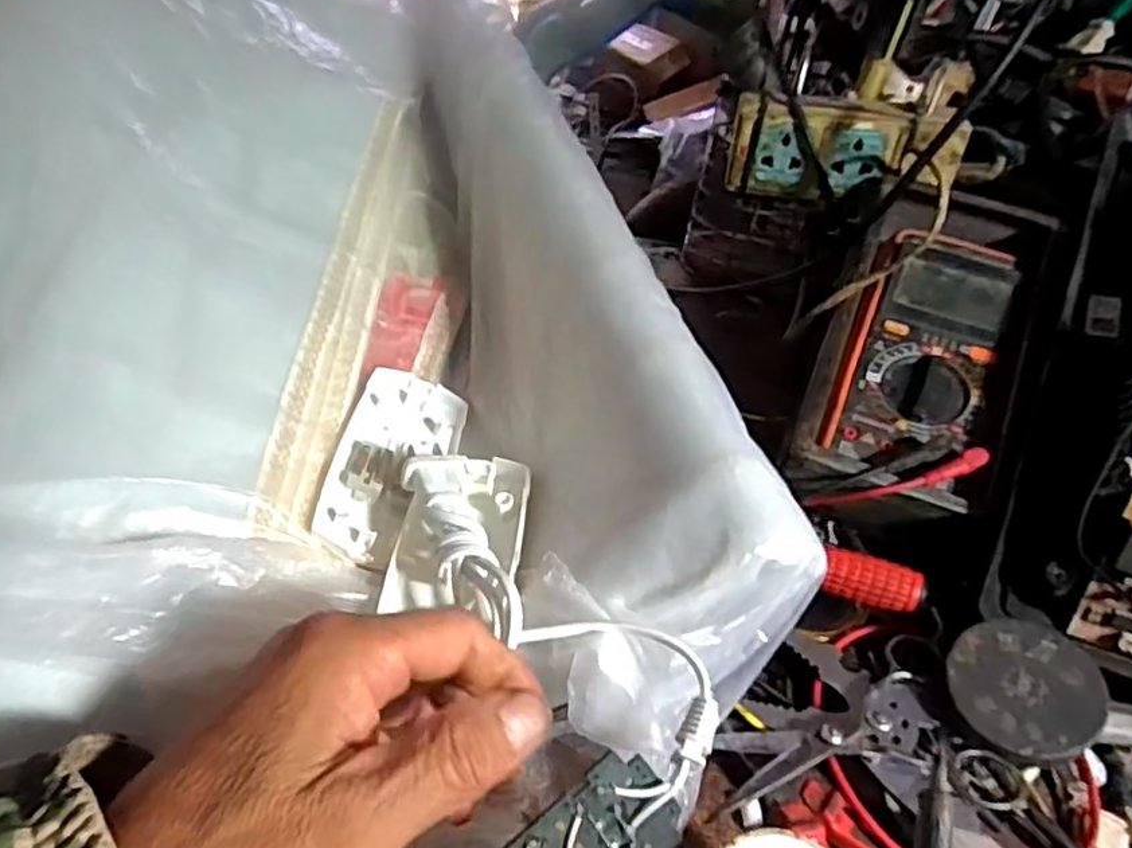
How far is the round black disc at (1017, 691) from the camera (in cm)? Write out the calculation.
Edges: (947, 690), (1107, 690)
Real size ~ 6.4 cm
Apparent size = 1107 - 947 = 160 px
Focal length ~ 780 px
Distance from the camera = focal length * real size / apparent size = 780 * 6.4 / 160 = 31.2 cm
